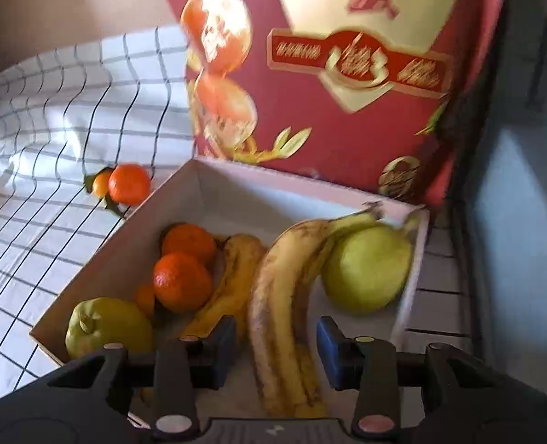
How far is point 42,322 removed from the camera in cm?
17.0

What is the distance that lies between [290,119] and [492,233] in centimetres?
16.9

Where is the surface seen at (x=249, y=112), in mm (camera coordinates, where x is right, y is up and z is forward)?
(-19, 85, 257)

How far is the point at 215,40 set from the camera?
0.24 m

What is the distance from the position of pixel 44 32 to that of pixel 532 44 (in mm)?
576

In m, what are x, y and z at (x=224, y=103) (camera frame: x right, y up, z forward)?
(-0.039, 0.097, 0.266)

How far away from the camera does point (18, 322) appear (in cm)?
24.3

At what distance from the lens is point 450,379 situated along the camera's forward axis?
0.214ft

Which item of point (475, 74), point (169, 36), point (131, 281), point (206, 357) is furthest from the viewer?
point (169, 36)

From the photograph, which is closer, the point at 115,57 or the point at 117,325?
the point at 117,325

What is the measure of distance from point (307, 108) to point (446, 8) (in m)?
0.12

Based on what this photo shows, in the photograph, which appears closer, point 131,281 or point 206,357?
point 206,357

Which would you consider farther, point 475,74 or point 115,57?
point 115,57

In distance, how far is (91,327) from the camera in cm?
16.8

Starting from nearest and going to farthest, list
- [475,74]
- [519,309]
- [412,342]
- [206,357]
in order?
[206,357] → [519,309] → [475,74] → [412,342]

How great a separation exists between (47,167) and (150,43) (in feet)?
0.69

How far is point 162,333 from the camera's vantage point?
217 millimetres

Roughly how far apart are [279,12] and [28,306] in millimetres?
326

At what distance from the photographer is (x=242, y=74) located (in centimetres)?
24.0

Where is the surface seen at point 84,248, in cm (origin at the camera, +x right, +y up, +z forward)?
(-19.0, -2.5, 30.8)

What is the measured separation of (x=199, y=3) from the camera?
8.80 inches

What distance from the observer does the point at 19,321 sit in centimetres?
24.5

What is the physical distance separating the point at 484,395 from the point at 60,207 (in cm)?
43.9
